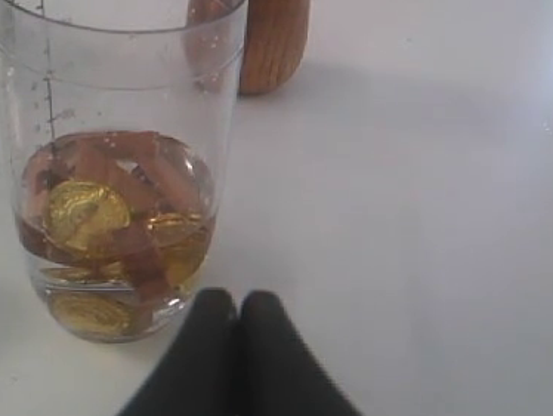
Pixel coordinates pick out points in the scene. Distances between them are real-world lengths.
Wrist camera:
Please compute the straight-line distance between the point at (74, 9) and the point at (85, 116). The straight-line distance between the point at (74, 9) and the point at (85, 116) is 6.3 centimetres.
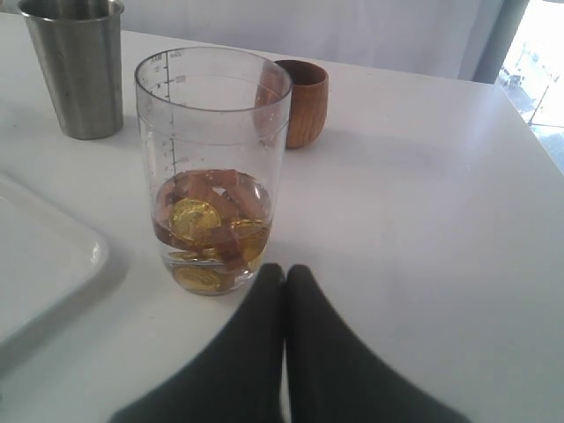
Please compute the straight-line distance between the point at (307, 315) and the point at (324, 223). The straight-line distance between the point at (307, 315) and the point at (324, 223) is 30.1 centimetres.
